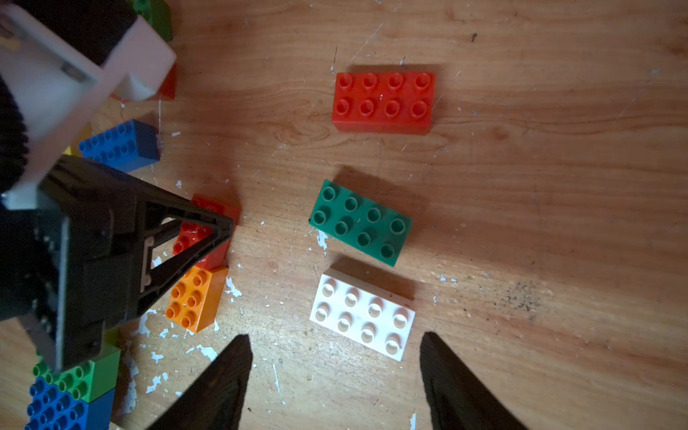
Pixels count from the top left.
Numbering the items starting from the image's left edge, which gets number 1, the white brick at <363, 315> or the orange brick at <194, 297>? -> the orange brick
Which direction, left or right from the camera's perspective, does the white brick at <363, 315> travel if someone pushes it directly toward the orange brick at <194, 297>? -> left
